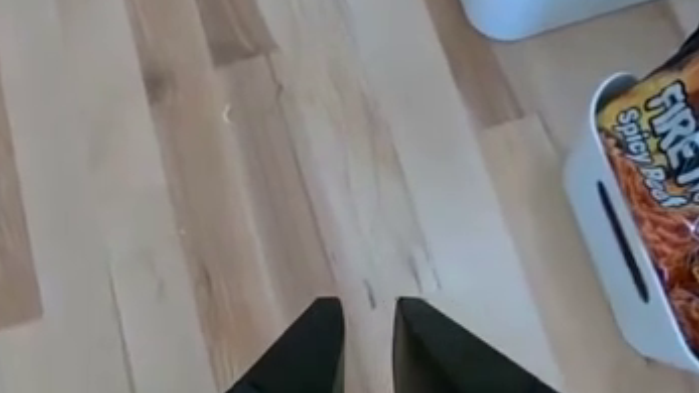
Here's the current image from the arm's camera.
**need distance point [381, 256] to point [63, 136]
(in cm)**
approx. 20.6 cm

**Estimate the camera's range to point [144, 305]. (in cm)**
approx. 36.3 cm

**camera to point [63, 136] distance pls
(in cm)**
approx. 39.1 cm

**Let me know the depth of point [256, 198]. (in cm)**
approx. 37.6 cm

**So how far away from us is point [381, 256] in this picture (cm)?**
approx. 36.4 cm

**Kindly provide the distance between point [563, 389] and point [144, 305]. (in cm)**
approx. 23.0 cm

**Under 63 cm from the camera, point [319, 109]? Reply YES or NO.**
YES

